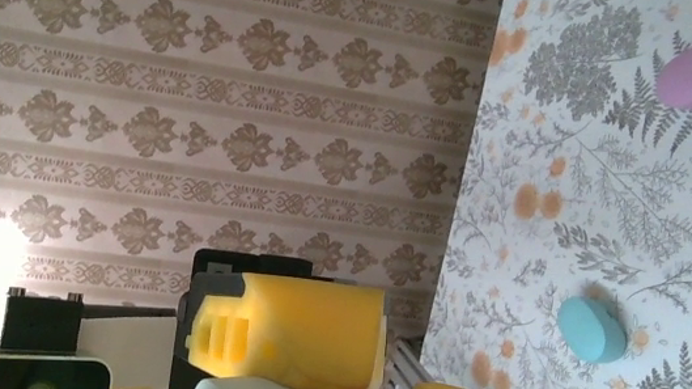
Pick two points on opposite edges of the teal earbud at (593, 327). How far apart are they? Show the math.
Actual size: about 4.3 cm
Opposite edges: (571, 347), (609, 314)
Apparent size = sqrt((609 - 571)^2 + (347 - 314)^2) = 50 px
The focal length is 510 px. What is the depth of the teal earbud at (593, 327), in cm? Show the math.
Distance from the camera = focal length * actual size / apparent size = 510 * 4.3 / 50 = 43.9 cm
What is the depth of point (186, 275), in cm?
75.5
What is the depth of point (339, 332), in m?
0.104
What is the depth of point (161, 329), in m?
0.182
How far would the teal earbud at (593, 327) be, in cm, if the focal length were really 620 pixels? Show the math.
Distance from the camera = focal length * actual size / apparent size = 620 * 4.3 / 50 = 53.3 cm
